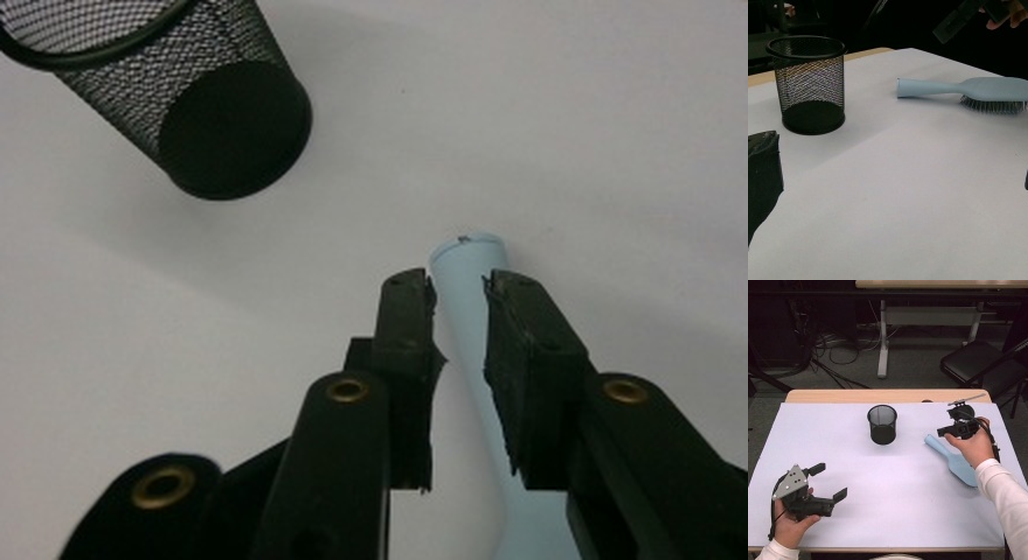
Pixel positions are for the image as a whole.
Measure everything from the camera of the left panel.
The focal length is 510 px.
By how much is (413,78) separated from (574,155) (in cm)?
9.1

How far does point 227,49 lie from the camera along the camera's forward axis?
196mm

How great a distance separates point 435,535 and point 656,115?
20.2 cm

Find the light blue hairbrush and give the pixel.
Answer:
(482, 351)

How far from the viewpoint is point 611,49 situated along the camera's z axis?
237mm

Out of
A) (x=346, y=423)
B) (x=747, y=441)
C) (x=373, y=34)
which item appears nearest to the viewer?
(x=346, y=423)

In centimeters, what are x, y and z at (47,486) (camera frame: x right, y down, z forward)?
(-13.8, 8.8, 22.7)

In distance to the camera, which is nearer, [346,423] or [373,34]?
[346,423]

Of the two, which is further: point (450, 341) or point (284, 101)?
point (284, 101)

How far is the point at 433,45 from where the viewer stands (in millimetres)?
262

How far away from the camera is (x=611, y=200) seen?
0.694ft

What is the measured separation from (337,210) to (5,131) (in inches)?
8.41

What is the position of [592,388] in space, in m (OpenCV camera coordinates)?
(0.031, 0.016, 0.070)

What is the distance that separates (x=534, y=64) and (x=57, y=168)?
259 millimetres

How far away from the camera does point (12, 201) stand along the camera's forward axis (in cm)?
28.9

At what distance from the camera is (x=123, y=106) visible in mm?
191

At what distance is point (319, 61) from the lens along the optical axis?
0.28 metres

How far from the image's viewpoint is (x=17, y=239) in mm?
279
